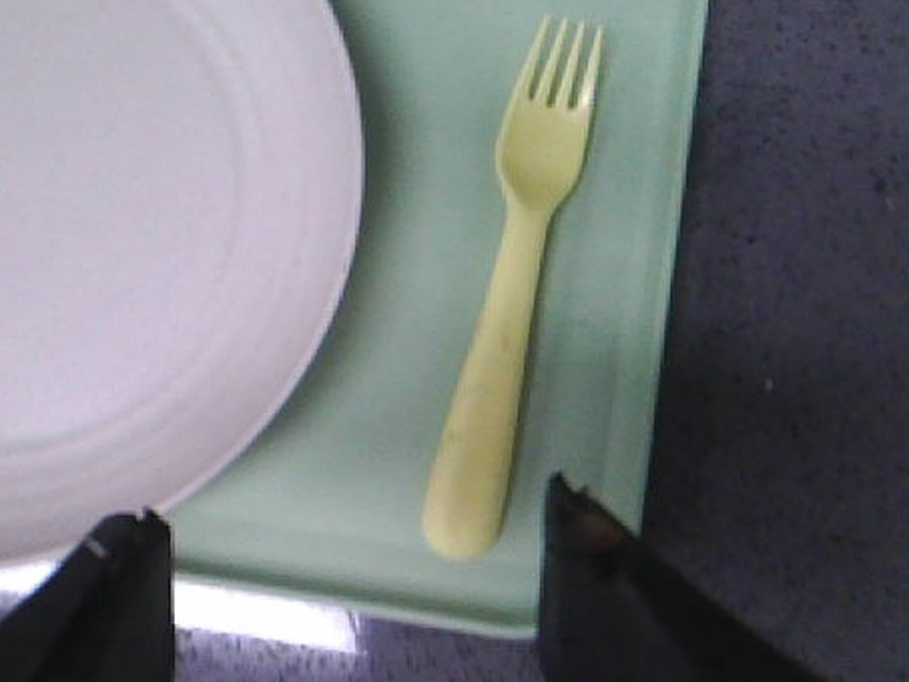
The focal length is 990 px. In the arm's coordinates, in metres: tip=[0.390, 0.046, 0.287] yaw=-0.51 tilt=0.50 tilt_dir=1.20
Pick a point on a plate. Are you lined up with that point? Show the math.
Plate: at (83, 201)
Where the gripper would land: (400, 501)
Offset right in the image: about -0.094 m
Offset up in the image: about 0.093 m
Image right, in the arm's axes = (cos(yaw), sin(yaw)) = (cos(-0.51), sin(-0.51)) = (0.873, -0.488)
Image up, in the arm's axes = (-sin(yaw), cos(yaw)) = (0.488, 0.873)
Move = offset right * image right + offset up * image up = -0.094 * (0.873, -0.488) + 0.093 * (0.488, 0.873) = (-0.037, 0.127) m
New position = tip + move = (0.390, 0.046) + (-0.037, 0.127) = (0.353, 0.173) m
Length of the move = sqrt((-0.037)^2 + 0.127^2) = 0.132 m
Lined up (within 0.02 m)? 0.132 >= 0.02, so no
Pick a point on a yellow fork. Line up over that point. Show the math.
Yellow fork: at (542, 143)
Where the gripper would land: (400, 501)
Offset right in the image: about 0.046 m
Offset up in the image: about 0.105 m
Image right, in the arm's axes = (cos(yaw), sin(yaw)) = (cos(-0.51), sin(-0.51)) = (0.873, -0.488)
Image up, in the arm's axes = (-sin(yaw), cos(yaw)) = (0.488, 0.873)
Move = offset right * image right + offset up * image up = 0.046 * (0.873, -0.488) + 0.105 * (0.488, 0.873) = (0.091, 0.069) m
New position = tip + move = (0.390, 0.046) + (0.091, 0.069) = (0.481, 0.115) m
Length of the move = sqrt(0.091^2 + 0.069^2) = 0.114 m
Already lined up (within 0.02 m)? 0.114 >= 0.02, so no
